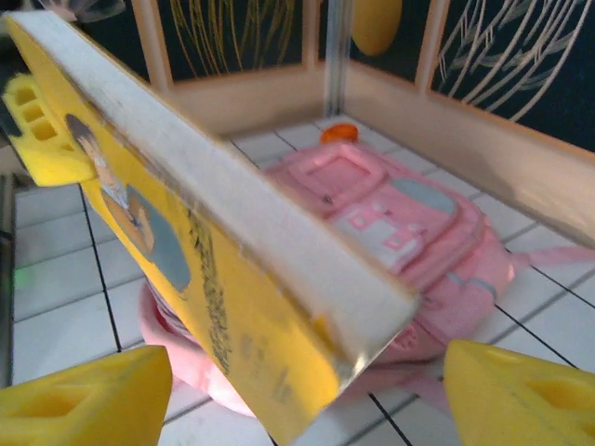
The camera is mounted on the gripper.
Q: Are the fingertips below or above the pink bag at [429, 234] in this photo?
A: below
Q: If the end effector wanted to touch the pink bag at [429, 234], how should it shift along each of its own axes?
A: 0.159 m right, 0.137 m down and 0.332 m forward
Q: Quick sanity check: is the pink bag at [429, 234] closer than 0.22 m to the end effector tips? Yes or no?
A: no
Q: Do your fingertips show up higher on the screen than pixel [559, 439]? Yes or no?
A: yes
